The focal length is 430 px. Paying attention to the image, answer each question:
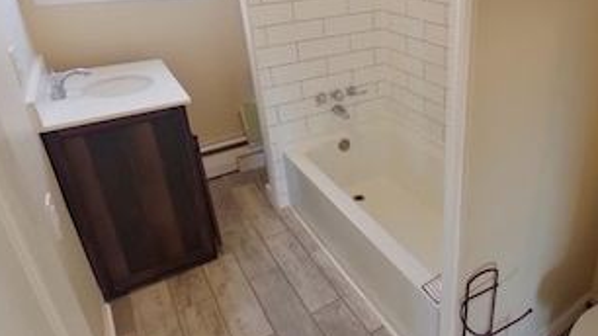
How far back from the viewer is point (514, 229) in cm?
121

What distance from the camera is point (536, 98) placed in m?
1.02

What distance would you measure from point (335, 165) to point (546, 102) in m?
1.62

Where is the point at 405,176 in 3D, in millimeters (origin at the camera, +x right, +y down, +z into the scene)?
(669, 50, 2544)

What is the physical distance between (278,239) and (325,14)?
124cm

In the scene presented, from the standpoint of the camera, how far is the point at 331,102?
254 centimetres

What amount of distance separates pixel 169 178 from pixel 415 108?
131cm

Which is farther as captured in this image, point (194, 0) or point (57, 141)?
point (194, 0)

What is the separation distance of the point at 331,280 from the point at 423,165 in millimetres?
807

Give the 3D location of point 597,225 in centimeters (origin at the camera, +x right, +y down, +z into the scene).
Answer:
(114, 23, 143)

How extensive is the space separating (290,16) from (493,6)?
5.02 feet

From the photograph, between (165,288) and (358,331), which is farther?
(165,288)

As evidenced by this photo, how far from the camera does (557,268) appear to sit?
4.66ft

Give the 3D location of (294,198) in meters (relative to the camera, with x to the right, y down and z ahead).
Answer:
(0.02, 0.16, 2.63)

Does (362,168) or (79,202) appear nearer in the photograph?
(79,202)

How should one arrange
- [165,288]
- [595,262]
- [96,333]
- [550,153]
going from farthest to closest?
[165,288]
[96,333]
[595,262]
[550,153]

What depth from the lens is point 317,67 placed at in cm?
241

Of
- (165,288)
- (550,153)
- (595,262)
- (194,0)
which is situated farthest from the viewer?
(194,0)

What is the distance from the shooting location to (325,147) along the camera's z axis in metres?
2.55

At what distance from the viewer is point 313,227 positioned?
242cm

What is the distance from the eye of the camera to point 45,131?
6.07 ft

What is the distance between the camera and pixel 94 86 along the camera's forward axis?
2438 mm

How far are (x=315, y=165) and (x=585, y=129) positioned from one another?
150cm
